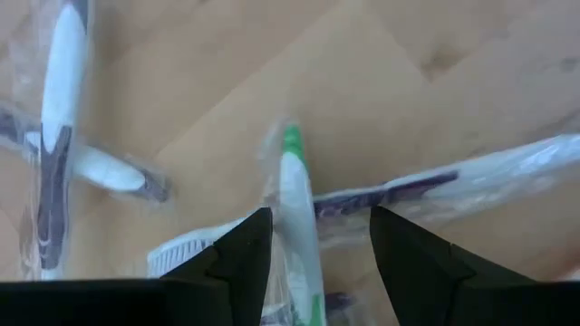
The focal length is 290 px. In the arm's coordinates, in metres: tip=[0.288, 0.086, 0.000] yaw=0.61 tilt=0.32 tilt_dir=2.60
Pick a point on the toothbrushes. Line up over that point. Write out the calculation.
Toothbrushes: at (294, 217)
Spot straight below the gripper: (319, 217)
Error right in the picture ~ -0.008 m
Error up in the picture ~ 0.001 m
Picture right, in the arm's axes = (cos(yaw), sin(yaw)) = (cos(0.61), sin(0.61)) = (0.820, 0.573)
Picture up, in the arm's axes = (-sin(yaw), cos(yaw)) = (-0.573, 0.820)
Move = error right * picture right + error up * picture up = -0.008 * (0.820, 0.573) + 0.001 * (-0.573, 0.820) = (-0.007, -0.004) m
Target = tip + move = (0.288, 0.086) + (-0.007, -0.004) = (0.281, 0.082) m
Length of the move = sqrt((-0.007)**2 + (-0.004)**2) = 0.008 m
Lined up before the move (within 0.02 m)? 0.008 < 0.02, so yes
